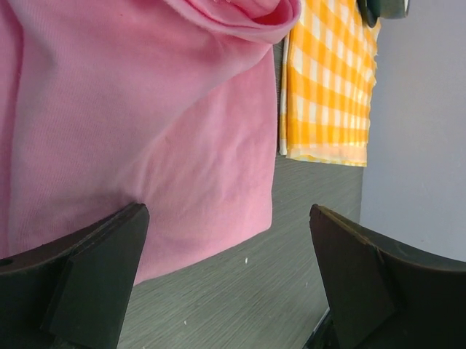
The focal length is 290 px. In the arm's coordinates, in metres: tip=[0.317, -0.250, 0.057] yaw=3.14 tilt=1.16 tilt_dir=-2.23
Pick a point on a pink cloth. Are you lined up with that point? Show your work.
Pink cloth: pixel (140, 101)
Going straight down, the gripper lands at: (188, 205)
Offset right in the picture ≈ -0.038 m
Offset up in the picture ≈ 0.052 m
Picture right, in the arm's axes = (cos(yaw), sin(yaw)) = (cos(3.14), sin(3.14)) = (-1.000, 0.002)
Picture up, in the arm's axes = (-sin(yaw), cos(yaw)) = (-0.002, -1.000)
Move = offset right × picture right + offset up × picture up = -0.038 × (-1.000, 0.002) + 0.052 × (-0.002, -1.000) = (0.038, -0.052) m
Target = tip + move = (0.317, -0.250) + (0.038, -0.052) = (0.355, -0.302) m
Distance to move = √(0.038² + (-0.052)²) = 0.064 m
Lined up (within 0.02 m)? 0.064 ≥ 0.02, so no
